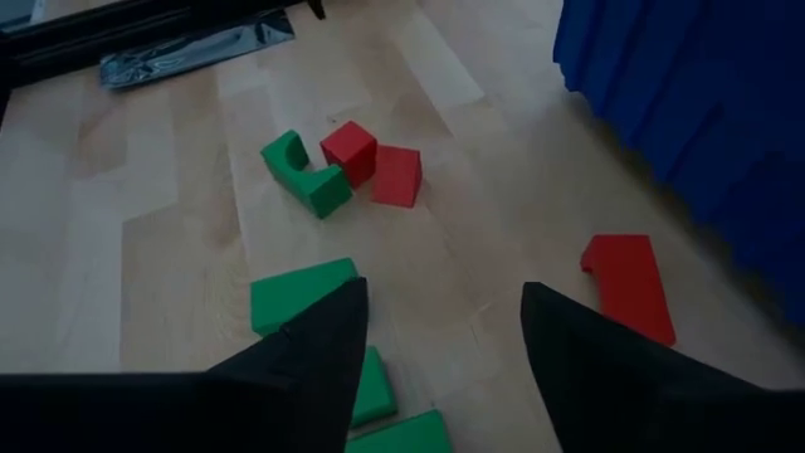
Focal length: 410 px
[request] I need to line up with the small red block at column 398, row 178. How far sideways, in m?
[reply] Left 0.016 m.
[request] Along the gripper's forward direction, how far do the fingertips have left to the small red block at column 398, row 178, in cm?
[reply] 18.2 cm.
